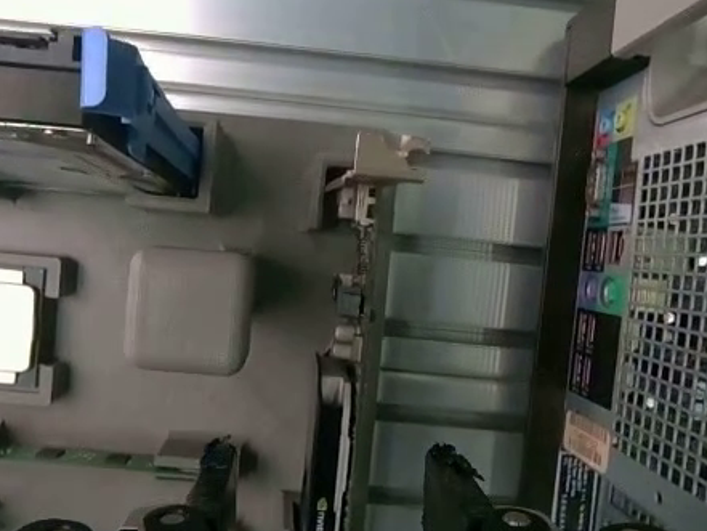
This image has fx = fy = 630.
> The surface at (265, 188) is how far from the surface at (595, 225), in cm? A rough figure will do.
14 centimeters.
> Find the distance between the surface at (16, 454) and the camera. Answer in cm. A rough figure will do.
26 centimeters.
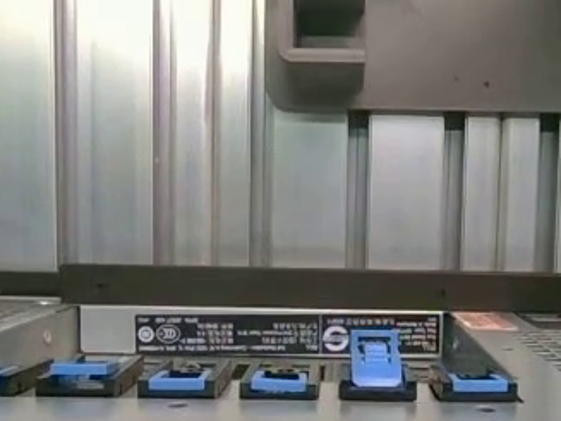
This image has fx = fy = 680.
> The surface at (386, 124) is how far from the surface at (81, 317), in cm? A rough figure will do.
14 centimeters.
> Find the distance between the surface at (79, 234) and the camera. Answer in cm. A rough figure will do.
29 centimeters.
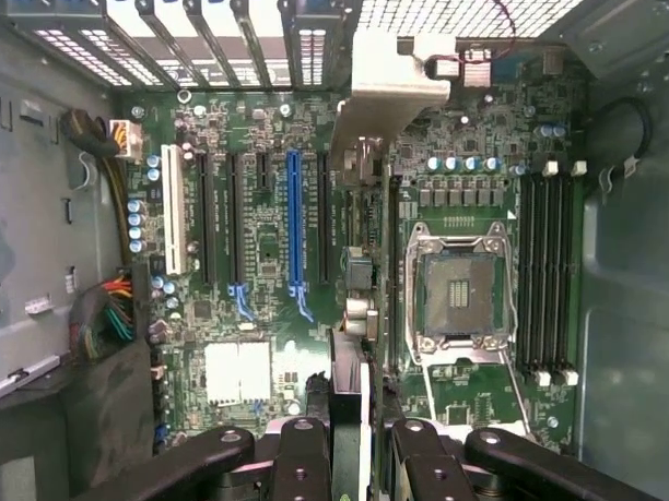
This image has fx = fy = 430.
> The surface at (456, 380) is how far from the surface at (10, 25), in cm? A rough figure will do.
33 centimeters.
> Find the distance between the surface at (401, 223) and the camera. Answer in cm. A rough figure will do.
31 centimeters.
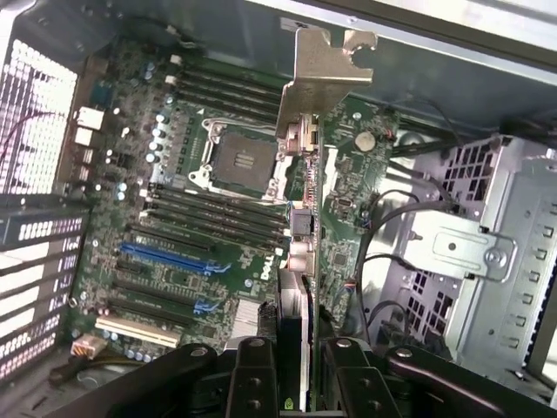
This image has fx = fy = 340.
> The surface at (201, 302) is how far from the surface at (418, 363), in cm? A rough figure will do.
29 centimeters.
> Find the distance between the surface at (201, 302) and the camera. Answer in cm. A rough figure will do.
35 centimeters.
